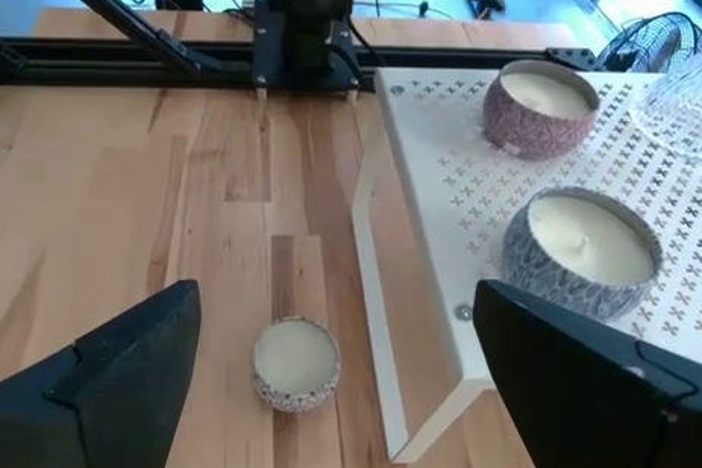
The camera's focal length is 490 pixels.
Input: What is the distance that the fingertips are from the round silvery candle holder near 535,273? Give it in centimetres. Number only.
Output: 13.3
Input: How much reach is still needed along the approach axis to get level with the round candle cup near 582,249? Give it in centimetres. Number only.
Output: 9.4
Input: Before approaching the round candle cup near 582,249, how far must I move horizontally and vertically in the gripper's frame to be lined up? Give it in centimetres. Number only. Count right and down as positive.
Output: (10.9, 3.1)
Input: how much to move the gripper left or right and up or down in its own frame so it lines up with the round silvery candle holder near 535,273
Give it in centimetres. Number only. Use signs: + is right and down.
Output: (8.9, 4.1)
